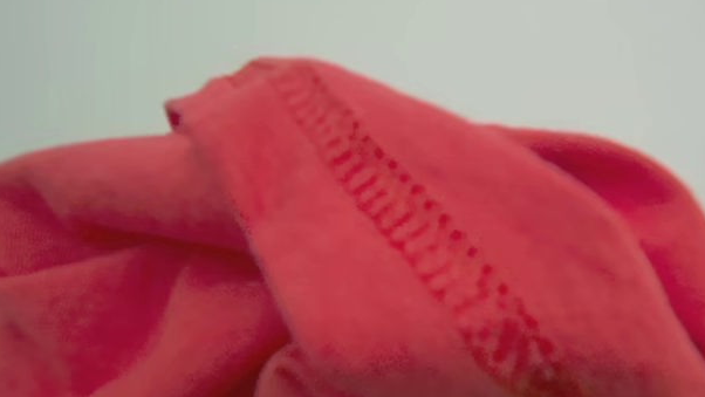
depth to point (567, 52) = 493mm
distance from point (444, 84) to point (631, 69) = 163mm
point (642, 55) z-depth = 471mm
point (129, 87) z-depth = 653mm
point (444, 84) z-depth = 535mm
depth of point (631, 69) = 475mm
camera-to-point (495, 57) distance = 516mm
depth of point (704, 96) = 455mm
